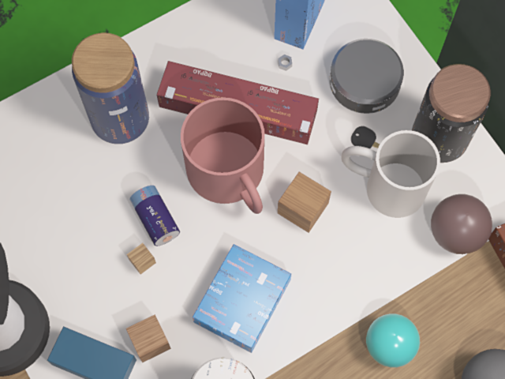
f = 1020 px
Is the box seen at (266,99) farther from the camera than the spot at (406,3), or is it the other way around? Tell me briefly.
That would be the spot at (406,3).
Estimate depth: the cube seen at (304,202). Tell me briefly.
Roughly 111.7 cm.
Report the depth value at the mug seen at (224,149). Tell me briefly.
118.0 cm from the camera.
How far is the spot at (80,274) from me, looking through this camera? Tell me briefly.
Maybe 113.4 cm.
